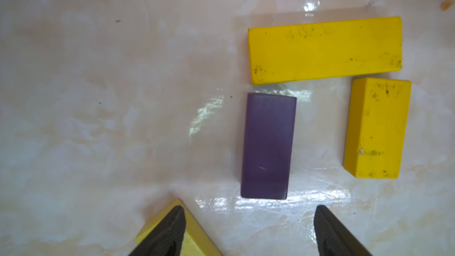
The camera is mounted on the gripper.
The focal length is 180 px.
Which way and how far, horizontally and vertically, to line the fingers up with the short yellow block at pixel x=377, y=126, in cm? right: 7.7 centimeters, then up: 2.9 centimeters
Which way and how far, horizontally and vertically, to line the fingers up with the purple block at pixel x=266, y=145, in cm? right: 0.8 centimeters, then up: 2.2 centimeters
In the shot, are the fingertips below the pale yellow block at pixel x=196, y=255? no
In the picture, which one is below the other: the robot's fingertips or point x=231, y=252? point x=231, y=252
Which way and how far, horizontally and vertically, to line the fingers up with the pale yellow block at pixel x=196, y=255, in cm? left: 3.4 centimeters, then down: 3.9 centimeters
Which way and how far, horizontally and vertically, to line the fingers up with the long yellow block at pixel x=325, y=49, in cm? right: 4.2 centimeters, then up: 7.0 centimeters
